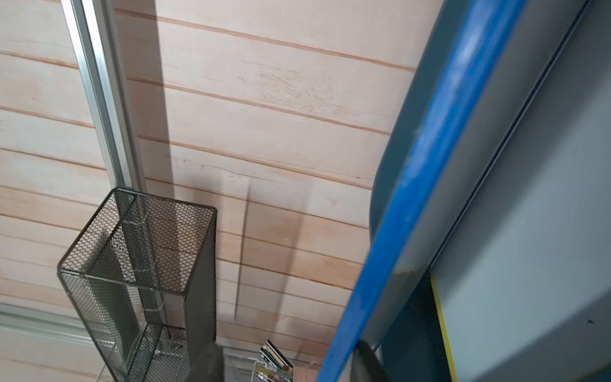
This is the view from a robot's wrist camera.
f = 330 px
Estimate how far from the lens the yellow-edged whiteboard at (604, 238) is. Reply in plain English.
=> The z-distance from the camera to the yellow-edged whiteboard at (604, 238) is 16.0 cm.
Now determine: the point at (65, 225) or the point at (359, 197), which is farther from the camera? Reply in plain English.
=> Given the point at (65, 225) and the point at (359, 197), the farther one from the lens is the point at (65, 225).
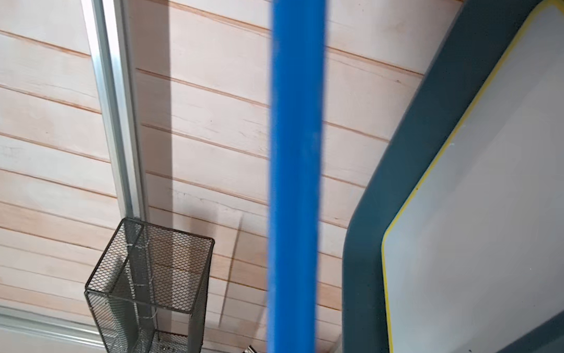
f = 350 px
Estimate how far from the lens the point at (78, 32) is. Reply in plain English.
=> The z-distance from the camera to the point at (78, 32) is 38.9 cm.
Now determine: the point at (465, 246) or the yellow-rimmed whiteboard at (536, 234), which is farther from the camera? Reply in plain English.
=> Given the point at (465, 246) and the yellow-rimmed whiteboard at (536, 234), the farther one from the lens is the point at (465, 246).
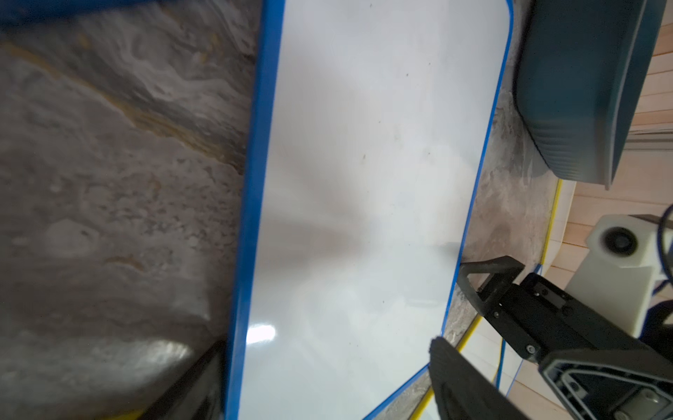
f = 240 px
Estimate how far from the lens the whiteboard at (364, 182) is. Reply in plain English.
=> The z-distance from the camera to the whiteboard at (364, 182) is 11.7 cm.
Now determine: the point at (299, 25) or the point at (380, 331), which is farther from the camera? Reply in plain English.
=> Given the point at (299, 25) and the point at (380, 331), the farther one from the lens is the point at (380, 331).
